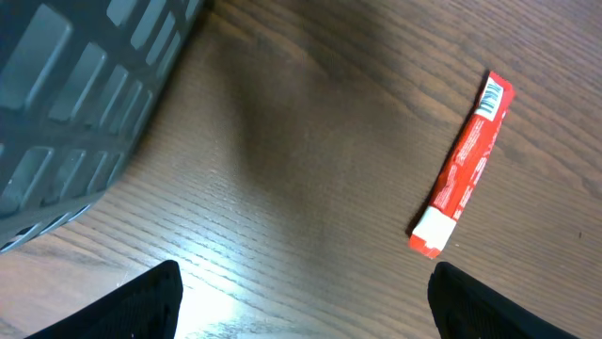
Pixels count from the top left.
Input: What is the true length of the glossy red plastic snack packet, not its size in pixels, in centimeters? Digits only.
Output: 15.5
